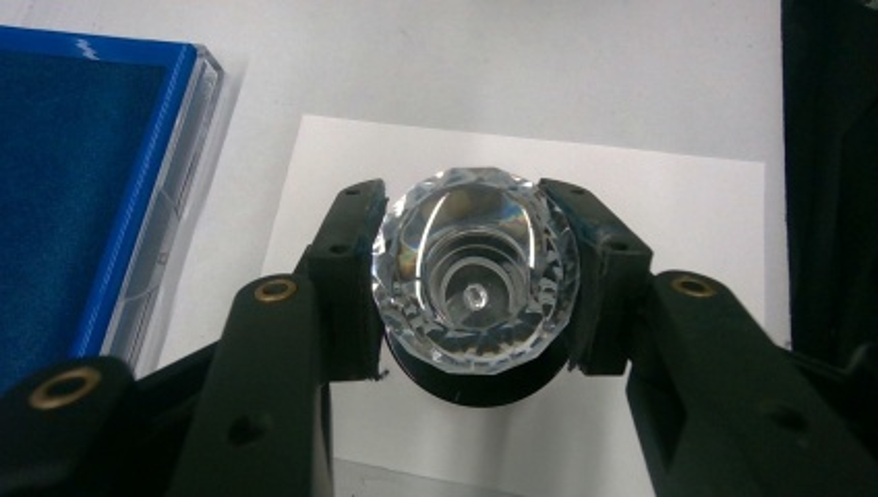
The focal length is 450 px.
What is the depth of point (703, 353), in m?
0.063
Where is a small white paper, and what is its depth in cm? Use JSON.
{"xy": [547, 446], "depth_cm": 12.3}
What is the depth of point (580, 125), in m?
0.145
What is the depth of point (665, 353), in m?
0.070
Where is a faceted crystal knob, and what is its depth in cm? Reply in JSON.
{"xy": [473, 251], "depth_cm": 9.3}
